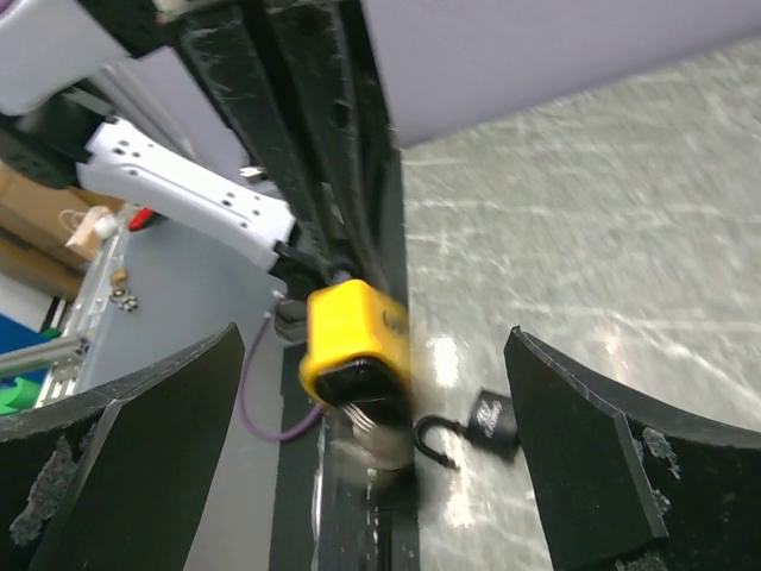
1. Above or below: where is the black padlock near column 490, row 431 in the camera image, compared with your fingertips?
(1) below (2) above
1
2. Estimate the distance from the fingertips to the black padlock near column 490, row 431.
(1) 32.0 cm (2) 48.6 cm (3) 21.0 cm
1
